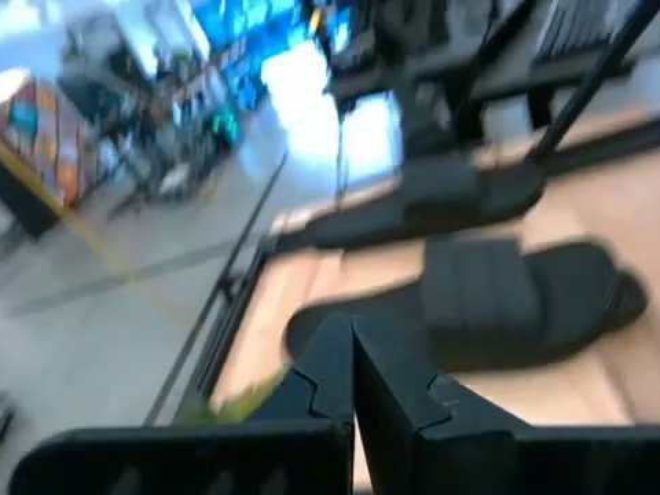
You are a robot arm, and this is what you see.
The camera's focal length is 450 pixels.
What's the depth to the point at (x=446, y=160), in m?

0.502 metres

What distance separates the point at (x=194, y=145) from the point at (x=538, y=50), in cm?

412.7 centimetres

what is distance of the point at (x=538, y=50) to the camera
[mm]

1030 millimetres

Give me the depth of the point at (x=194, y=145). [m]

4.639 metres

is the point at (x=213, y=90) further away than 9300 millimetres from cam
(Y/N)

N

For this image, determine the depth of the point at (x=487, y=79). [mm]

1026 millimetres

